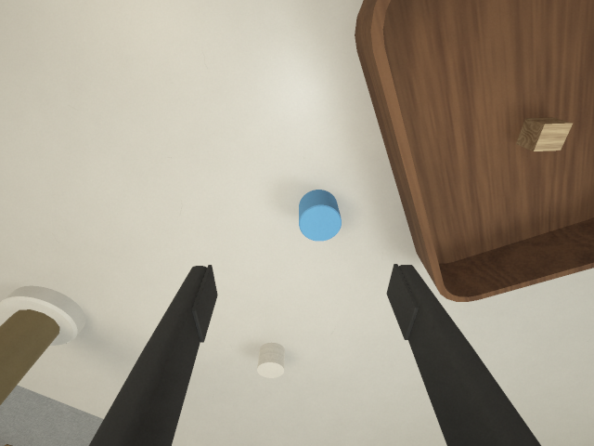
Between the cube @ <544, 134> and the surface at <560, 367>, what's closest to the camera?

The cube @ <544, 134> sits closer.

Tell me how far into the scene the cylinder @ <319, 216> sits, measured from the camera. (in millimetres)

The cylinder @ <319, 216> sits about 249 mm away.

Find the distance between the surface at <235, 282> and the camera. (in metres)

About 0.336 m from the camera.

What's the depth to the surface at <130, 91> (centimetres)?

The surface at <130, 91> sits about 22.7 cm away.

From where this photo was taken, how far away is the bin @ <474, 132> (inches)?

Roughly 9.5 in from the viewpoint.

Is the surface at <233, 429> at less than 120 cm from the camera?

yes

